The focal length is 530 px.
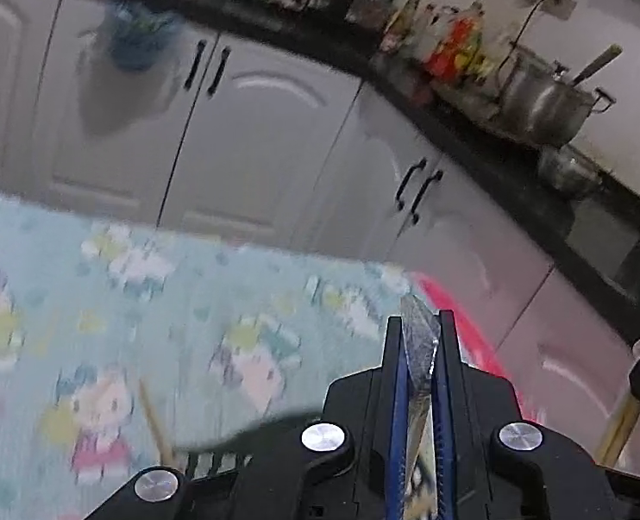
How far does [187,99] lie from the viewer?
4.171ft

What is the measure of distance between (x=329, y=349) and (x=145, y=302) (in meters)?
0.208

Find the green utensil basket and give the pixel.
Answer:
[231,449]

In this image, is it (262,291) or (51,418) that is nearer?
(51,418)

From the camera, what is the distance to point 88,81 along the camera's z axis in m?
1.163

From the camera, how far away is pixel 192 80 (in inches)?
48.89

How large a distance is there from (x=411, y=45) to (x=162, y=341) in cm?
156.6

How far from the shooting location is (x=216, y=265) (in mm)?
644

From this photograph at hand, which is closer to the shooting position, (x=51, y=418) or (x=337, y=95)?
(x=51, y=418)

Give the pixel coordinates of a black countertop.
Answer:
(499,143)

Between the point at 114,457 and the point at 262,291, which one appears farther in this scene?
the point at 262,291

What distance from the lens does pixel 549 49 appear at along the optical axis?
1487 millimetres

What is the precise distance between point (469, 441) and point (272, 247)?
1560 millimetres

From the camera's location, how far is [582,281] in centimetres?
68.2

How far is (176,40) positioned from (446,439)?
50.07 inches

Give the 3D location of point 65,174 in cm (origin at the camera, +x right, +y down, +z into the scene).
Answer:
(-69.3, -21.0, 130.3)

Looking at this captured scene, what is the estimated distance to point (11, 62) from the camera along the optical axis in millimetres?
1069

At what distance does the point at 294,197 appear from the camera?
5.031 feet

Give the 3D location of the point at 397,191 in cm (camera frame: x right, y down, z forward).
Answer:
(17.1, -15.2, 117.3)
